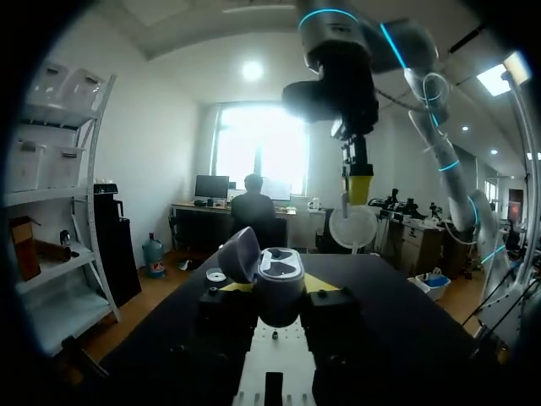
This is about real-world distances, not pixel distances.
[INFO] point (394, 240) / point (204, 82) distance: 3.36 metres
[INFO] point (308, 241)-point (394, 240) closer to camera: point (394, 240)
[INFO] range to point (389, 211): 2.03 metres
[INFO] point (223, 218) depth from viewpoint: 2.61 metres
